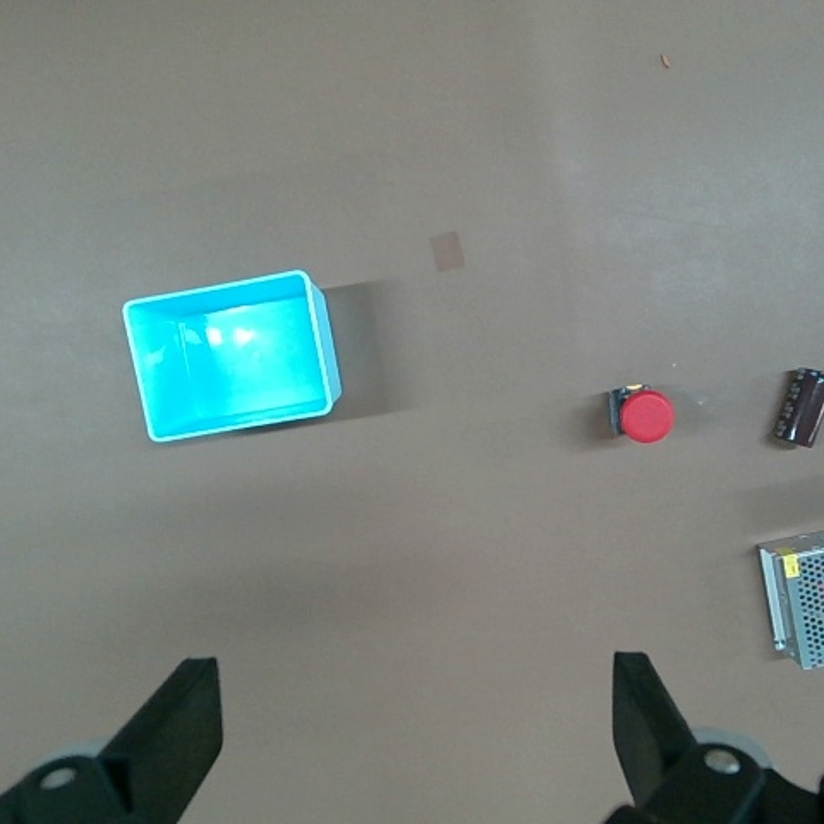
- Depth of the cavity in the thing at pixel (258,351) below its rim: 6.7 centimetres
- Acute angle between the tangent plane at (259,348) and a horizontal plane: 1°
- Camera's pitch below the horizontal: 82°
